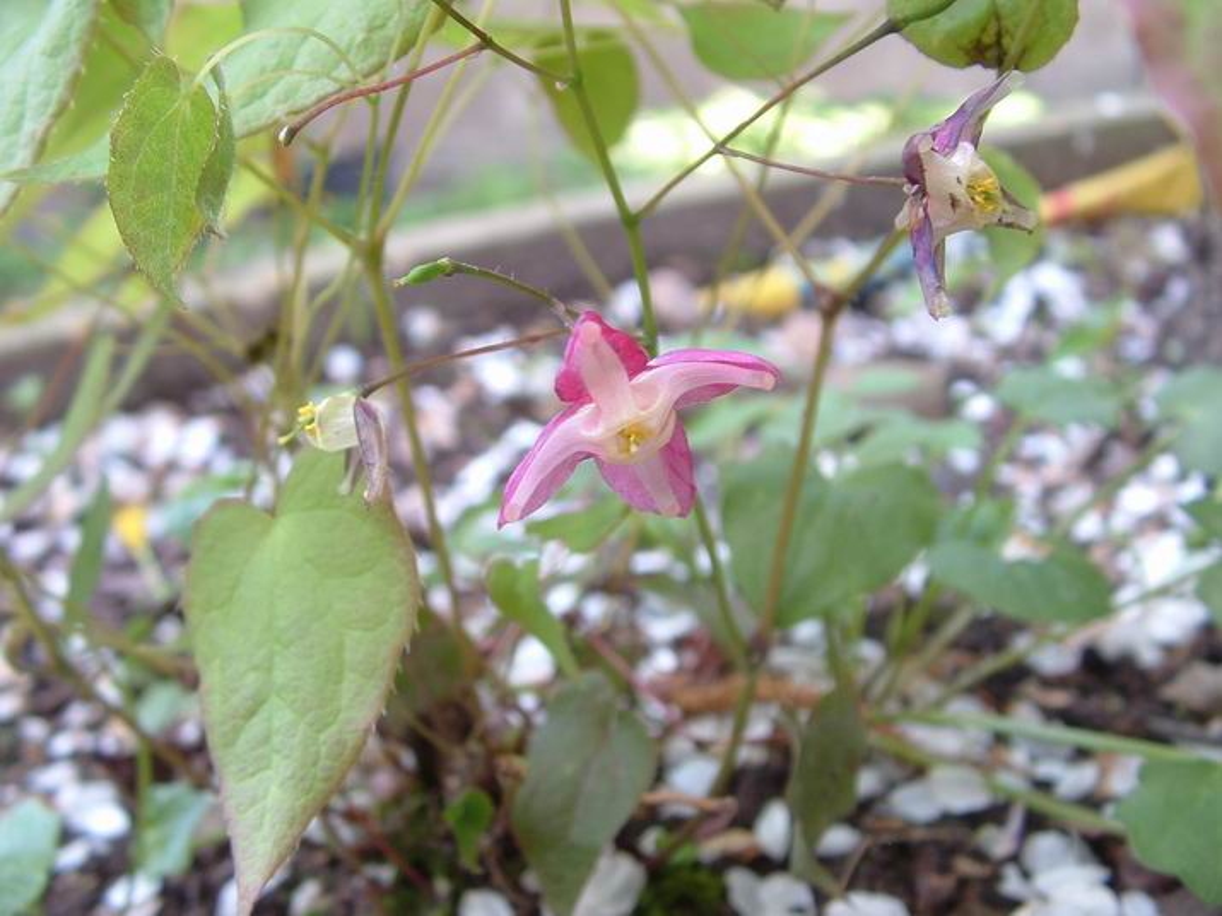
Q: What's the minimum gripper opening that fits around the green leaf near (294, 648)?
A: 1 inch
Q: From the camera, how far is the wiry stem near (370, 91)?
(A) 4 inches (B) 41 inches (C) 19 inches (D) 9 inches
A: D
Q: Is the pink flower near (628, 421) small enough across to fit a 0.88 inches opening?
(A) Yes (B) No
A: B
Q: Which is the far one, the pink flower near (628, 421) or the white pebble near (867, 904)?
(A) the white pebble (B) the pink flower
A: A
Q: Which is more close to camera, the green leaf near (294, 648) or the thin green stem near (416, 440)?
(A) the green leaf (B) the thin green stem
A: A
